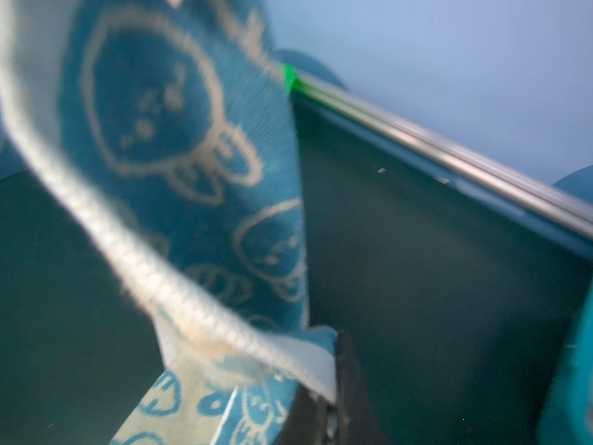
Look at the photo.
A string stretched from the teal basket @ (579,347) to the spot at (476,277) would measure 15.3 centimetres.
Comparing the spot at (438,241) and the teal basket @ (579,347), the more distant object is the spot at (438,241).
The distance from the camera to the spot at (586,53) is 27.2 centimetres.
Relative to the camera, the spot at (145,361) sits at a depth of 31.4 centimetres.
In this image, the depth of the spot at (476,277) is roughly 36.3 centimetres.
The spot at (579,212) lies at roughly 33.6 centimetres from the camera.
The camera is separated from the spot at (74,282) by 37.3 centimetres.
The estimated depth of the spot at (343,274) from the camera is 37.1 centimetres.
